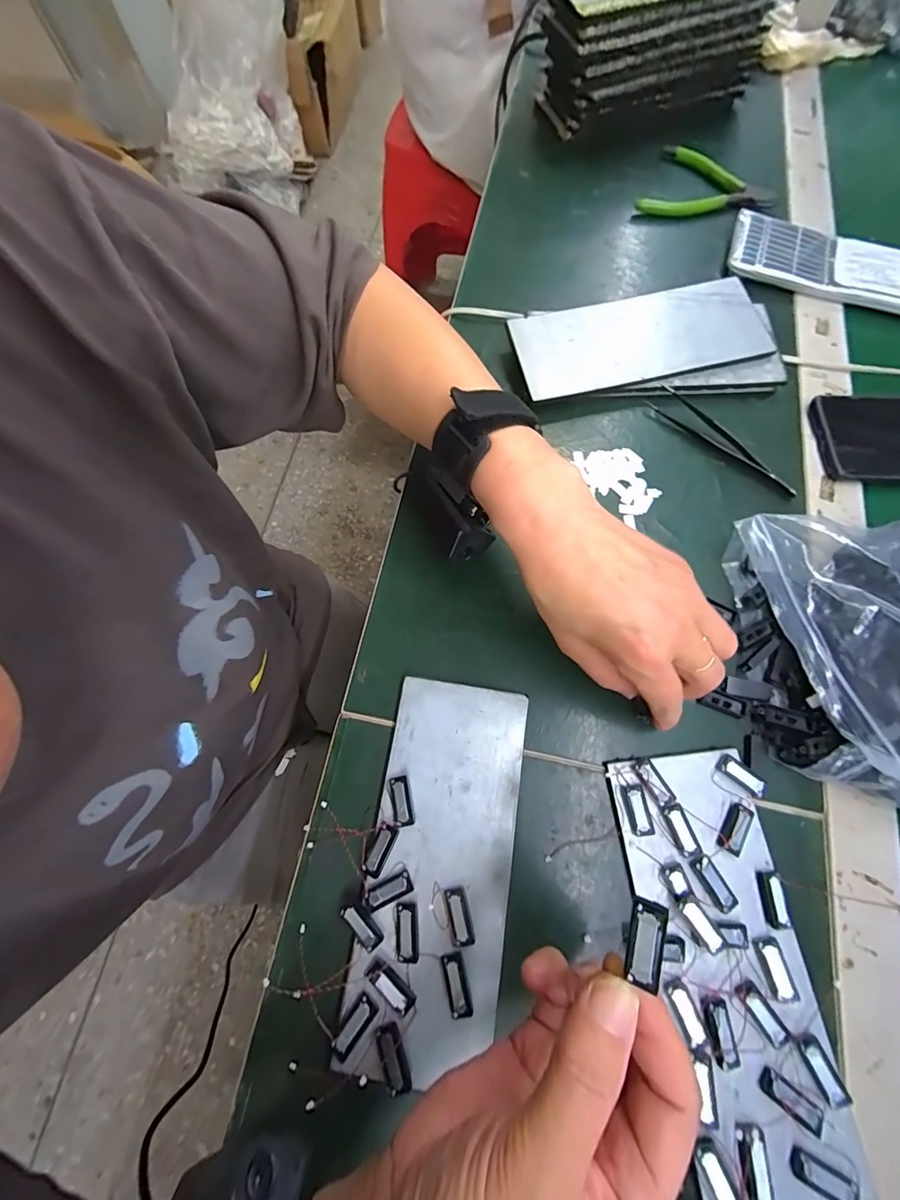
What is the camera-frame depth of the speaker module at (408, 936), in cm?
24.4
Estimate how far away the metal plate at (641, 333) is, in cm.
36.6
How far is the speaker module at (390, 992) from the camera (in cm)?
23.5
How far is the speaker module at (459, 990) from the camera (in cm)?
23.6
